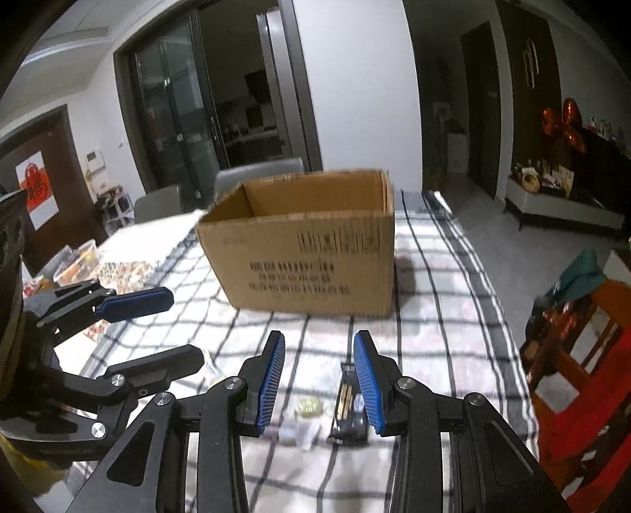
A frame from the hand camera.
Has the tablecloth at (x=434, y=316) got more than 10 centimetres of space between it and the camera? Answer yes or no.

yes

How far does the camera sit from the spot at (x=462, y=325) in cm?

26.8 centimetres

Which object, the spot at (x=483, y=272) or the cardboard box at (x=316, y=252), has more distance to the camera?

the spot at (x=483, y=272)

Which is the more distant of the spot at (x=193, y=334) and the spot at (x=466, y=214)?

the spot at (x=466, y=214)

